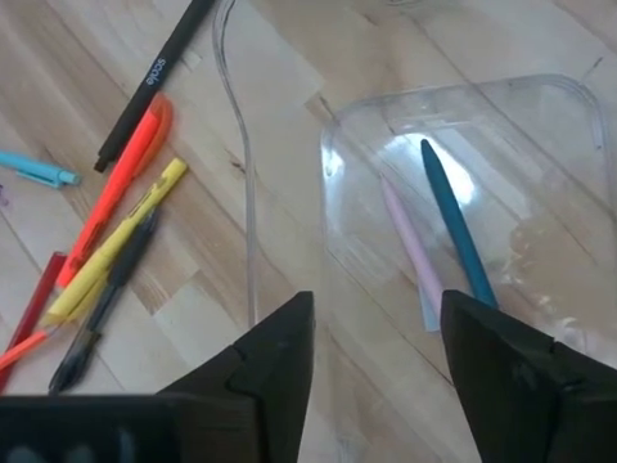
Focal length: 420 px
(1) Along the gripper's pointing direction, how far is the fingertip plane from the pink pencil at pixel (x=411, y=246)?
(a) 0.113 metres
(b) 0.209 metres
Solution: a
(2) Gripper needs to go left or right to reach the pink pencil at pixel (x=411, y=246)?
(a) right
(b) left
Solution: a
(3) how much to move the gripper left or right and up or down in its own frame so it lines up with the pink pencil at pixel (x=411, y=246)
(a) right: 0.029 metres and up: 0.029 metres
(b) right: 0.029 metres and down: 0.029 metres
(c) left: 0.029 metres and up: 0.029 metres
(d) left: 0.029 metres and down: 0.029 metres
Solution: b
